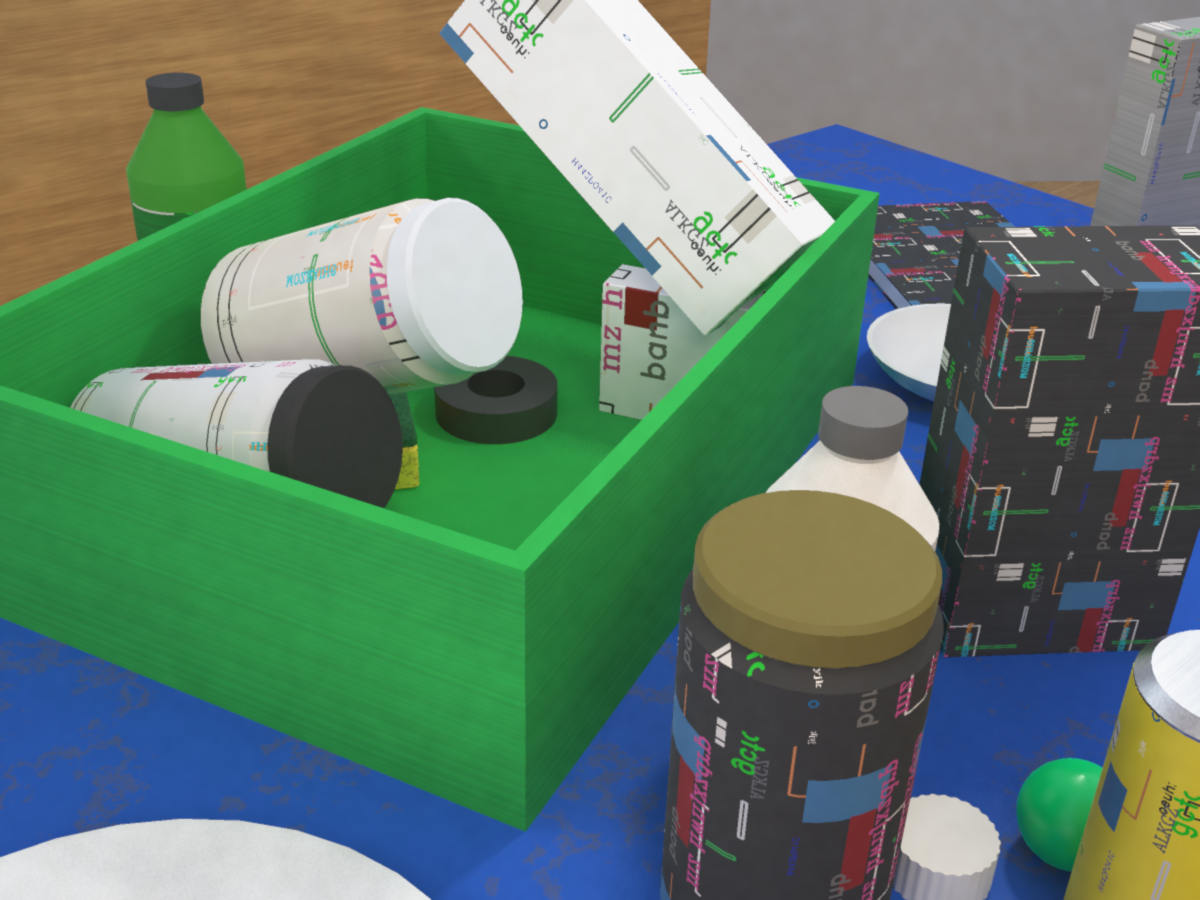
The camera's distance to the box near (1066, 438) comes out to 21 inches.
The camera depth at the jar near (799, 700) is 15 inches.
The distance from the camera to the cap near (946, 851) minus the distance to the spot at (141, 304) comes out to -8 inches.
